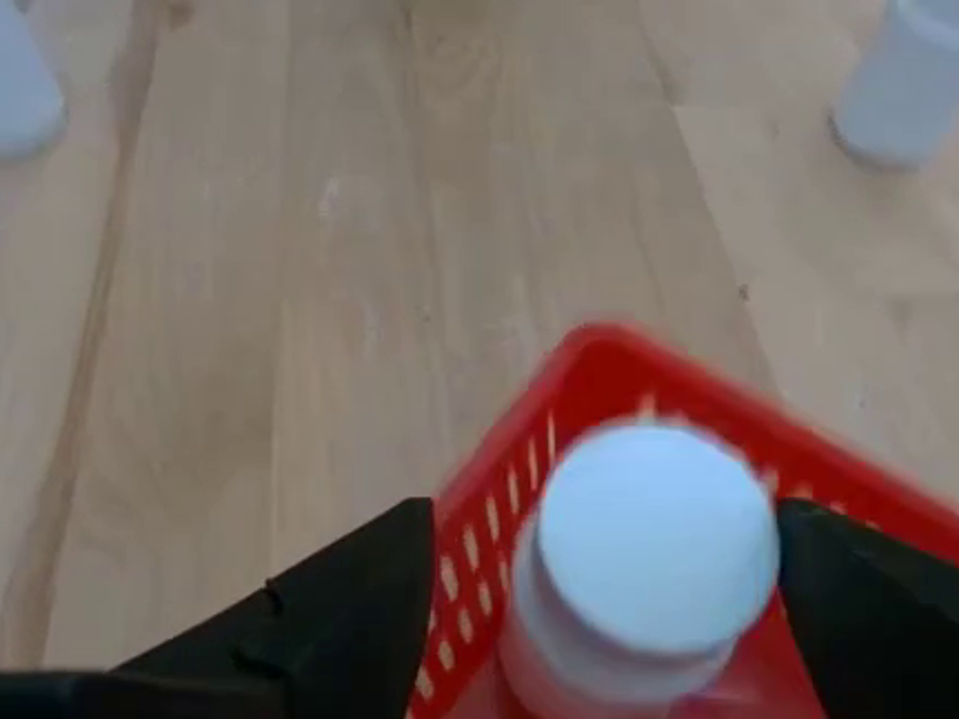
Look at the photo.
Tell me the name of whichever is closer to the gripper's fingertips, the white cap at (658,542) or the bottle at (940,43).
white cap
which way does the red basket at (609,378) need to move to get to the bottle? left or right?
right
Thinking about the bottle, would the red basket at (609,378) need to go farther away from the camera or closer to the camera to end up in the same spot?
farther
